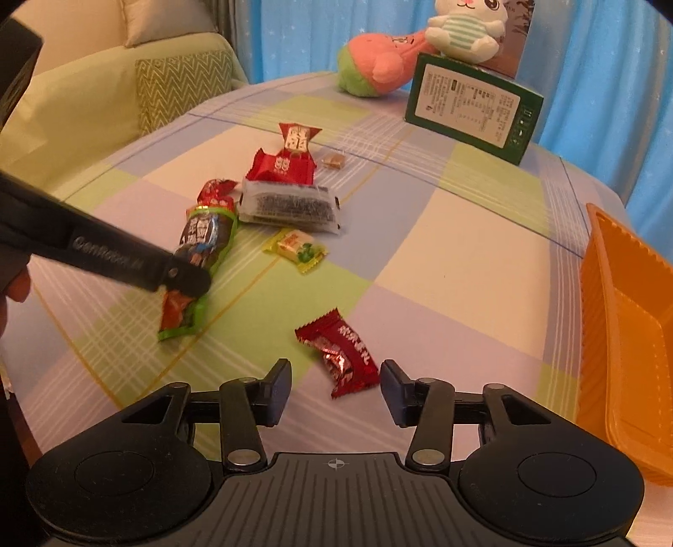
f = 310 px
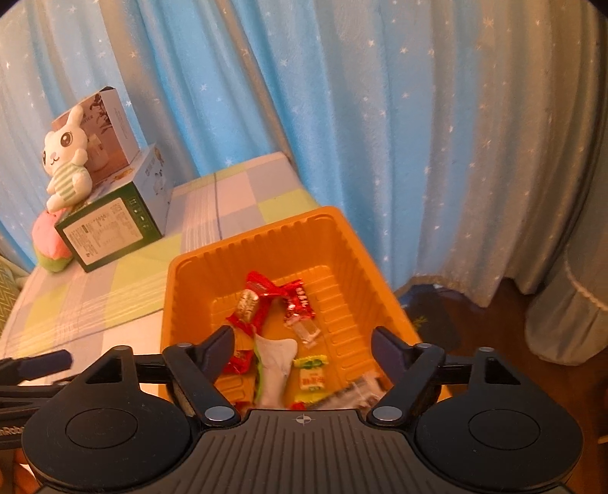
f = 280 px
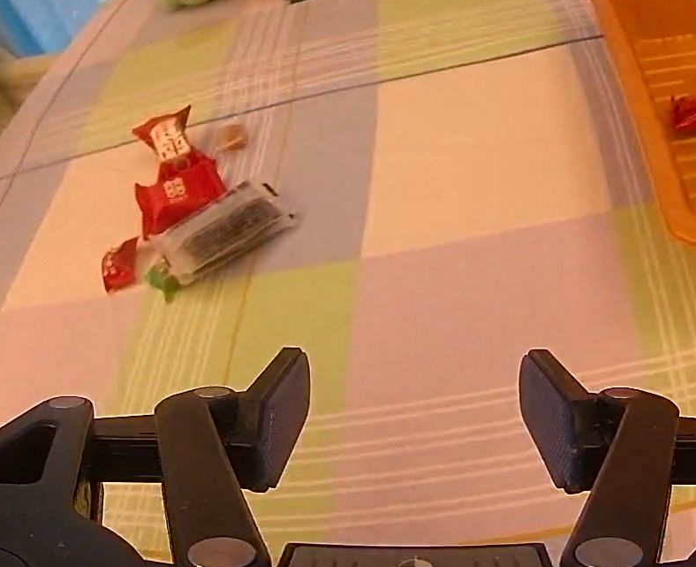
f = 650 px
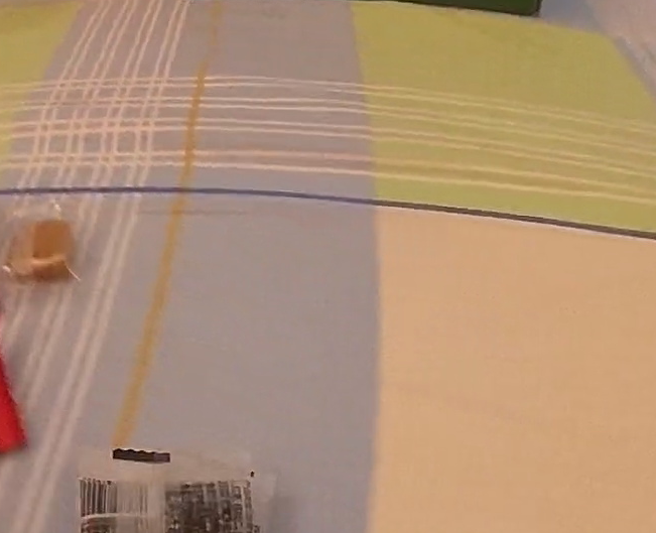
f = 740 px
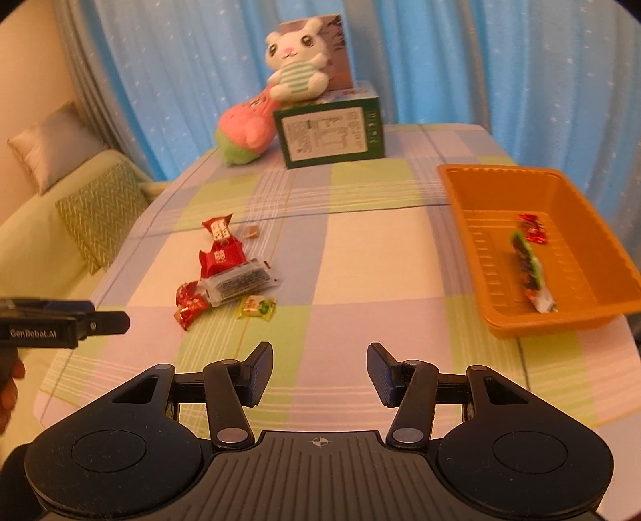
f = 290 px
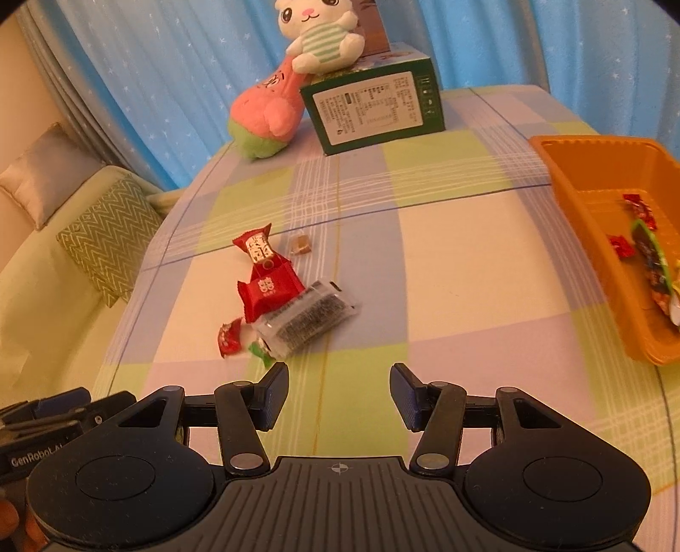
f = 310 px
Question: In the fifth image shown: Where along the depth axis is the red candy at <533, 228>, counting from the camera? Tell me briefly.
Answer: Maybe 32.7 cm.

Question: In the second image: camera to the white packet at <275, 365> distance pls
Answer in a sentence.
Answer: The camera is 24.3 cm from the white packet at <275, 365>.

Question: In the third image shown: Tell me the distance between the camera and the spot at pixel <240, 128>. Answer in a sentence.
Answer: It's 49.4 cm away.

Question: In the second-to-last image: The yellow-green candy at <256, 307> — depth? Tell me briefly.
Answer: Estimated at 33.2 cm.

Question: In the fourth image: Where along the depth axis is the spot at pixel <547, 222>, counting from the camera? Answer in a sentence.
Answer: I'd say 27.8 cm.

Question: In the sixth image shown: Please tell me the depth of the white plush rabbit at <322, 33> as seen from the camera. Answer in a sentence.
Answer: The white plush rabbit at <322, 33> sits about 35.8 cm away.

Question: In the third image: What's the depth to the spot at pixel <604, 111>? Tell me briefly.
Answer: Depth: 39.7 cm.

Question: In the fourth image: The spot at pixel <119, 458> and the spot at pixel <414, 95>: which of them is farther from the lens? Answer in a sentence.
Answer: My answer is the spot at pixel <414, 95>.

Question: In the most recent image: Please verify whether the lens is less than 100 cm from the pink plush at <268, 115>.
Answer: yep

